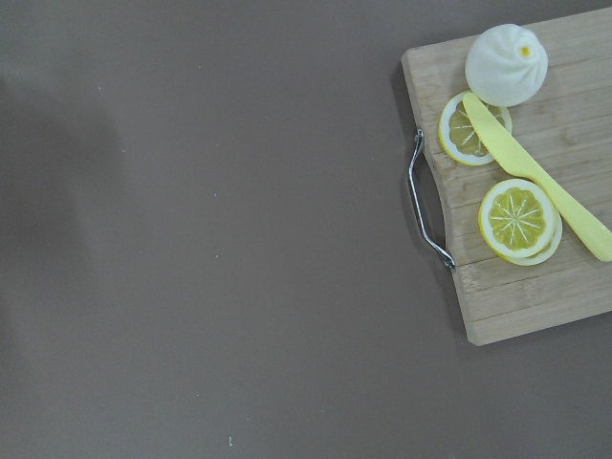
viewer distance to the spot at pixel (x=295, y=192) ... 13.6in
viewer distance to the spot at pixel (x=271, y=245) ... 13.5in
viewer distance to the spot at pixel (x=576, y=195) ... 14.0in
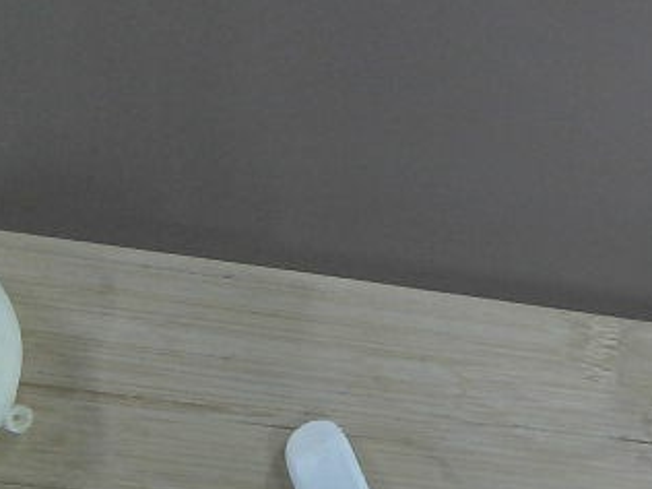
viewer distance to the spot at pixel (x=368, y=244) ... 10.9in
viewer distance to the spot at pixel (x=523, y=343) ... 10.4in
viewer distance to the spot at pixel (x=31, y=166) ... 10.9in
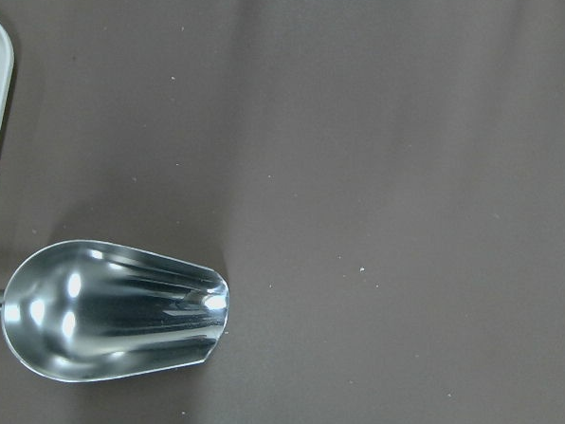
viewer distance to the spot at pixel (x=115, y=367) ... 12.2in
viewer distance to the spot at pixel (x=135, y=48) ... 12.7in
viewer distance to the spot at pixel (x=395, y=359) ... 13.5in
